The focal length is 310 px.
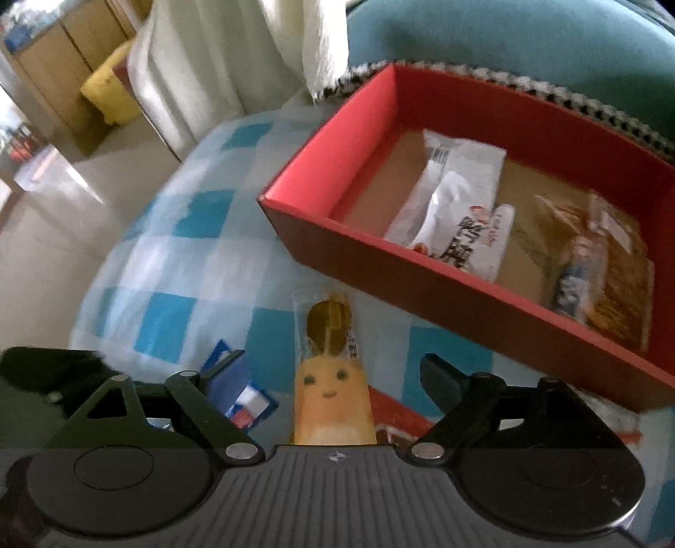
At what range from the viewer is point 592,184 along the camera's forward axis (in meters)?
0.195

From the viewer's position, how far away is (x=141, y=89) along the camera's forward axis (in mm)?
312

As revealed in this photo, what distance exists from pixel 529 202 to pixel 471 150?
62mm

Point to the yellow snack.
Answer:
(333, 405)

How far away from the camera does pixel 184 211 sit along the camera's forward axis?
0.280 metres

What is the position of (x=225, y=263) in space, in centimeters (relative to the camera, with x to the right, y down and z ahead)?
(-9.0, -1.7, 24.3)

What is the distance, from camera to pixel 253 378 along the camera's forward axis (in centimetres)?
19.9

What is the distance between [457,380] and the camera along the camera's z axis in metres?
0.091

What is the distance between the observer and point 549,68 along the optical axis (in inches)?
6.36

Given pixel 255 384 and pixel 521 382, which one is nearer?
pixel 521 382

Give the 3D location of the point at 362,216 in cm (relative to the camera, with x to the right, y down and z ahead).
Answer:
(1.9, -5.3, 23.6)

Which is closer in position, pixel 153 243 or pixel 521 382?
pixel 521 382

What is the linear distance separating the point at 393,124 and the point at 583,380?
0.855 feet

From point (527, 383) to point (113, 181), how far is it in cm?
142.6

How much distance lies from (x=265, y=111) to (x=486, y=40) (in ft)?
0.895

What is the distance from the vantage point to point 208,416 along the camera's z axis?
0.067 metres

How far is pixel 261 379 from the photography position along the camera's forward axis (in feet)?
0.649

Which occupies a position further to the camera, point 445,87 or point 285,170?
point 445,87

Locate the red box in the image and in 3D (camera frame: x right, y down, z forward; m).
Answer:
(485, 287), at (0.064, 0.001, 0.124)
